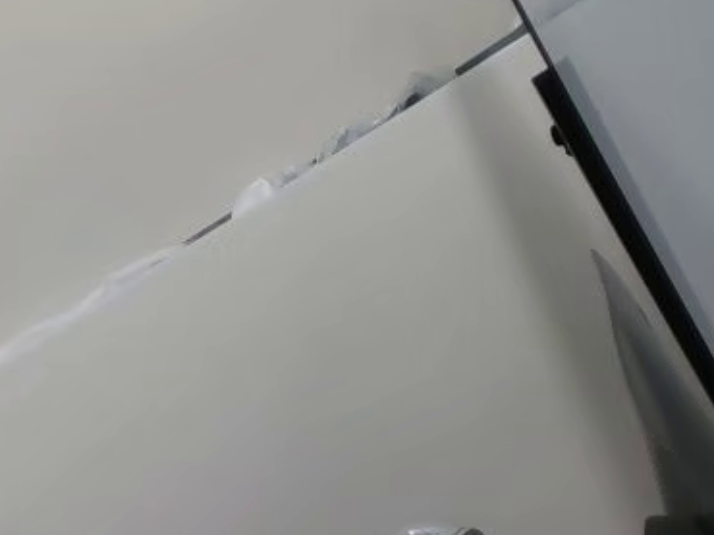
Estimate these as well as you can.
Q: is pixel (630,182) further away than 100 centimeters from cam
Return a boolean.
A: false
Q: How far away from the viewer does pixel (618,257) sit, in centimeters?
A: 102.2 centimeters from the camera.
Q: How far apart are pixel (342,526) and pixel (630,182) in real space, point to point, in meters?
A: I'd say 0.426 meters.
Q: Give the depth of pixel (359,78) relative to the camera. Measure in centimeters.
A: Approximately 116.3 centimeters.
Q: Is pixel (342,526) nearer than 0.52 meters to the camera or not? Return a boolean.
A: false
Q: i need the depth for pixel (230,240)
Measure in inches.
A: Estimated at 41.9 inches.
